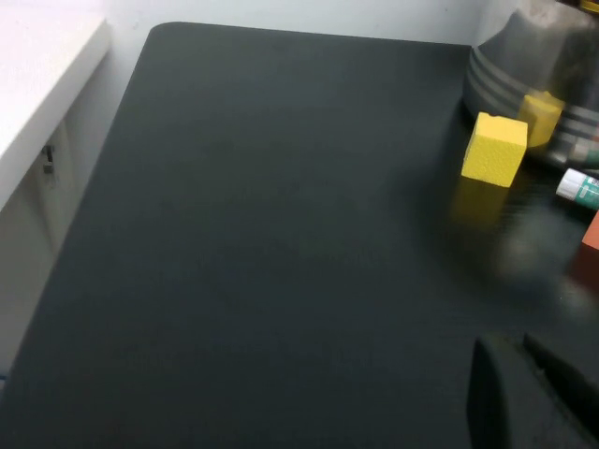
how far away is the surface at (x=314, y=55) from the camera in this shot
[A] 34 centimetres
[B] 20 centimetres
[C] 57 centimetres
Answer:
[C]
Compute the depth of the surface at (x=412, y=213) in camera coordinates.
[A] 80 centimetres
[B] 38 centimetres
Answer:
[B]
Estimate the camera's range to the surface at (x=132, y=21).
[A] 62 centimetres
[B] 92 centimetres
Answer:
[A]
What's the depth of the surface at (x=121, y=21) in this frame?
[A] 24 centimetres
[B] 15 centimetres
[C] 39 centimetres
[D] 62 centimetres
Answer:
[D]
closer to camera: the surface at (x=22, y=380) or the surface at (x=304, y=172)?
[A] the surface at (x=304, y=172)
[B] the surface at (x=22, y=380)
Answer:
[B]
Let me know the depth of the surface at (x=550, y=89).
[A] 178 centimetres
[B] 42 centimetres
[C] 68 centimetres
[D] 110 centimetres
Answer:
[B]
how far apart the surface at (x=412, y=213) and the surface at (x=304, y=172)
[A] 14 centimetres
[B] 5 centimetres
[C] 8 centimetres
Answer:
[C]
